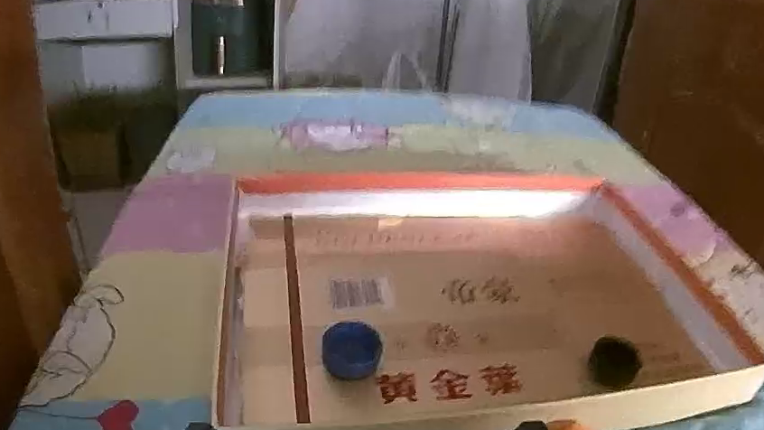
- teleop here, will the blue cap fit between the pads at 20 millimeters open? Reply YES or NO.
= NO
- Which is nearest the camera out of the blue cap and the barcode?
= blue cap
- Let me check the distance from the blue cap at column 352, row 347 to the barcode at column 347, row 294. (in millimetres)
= 54
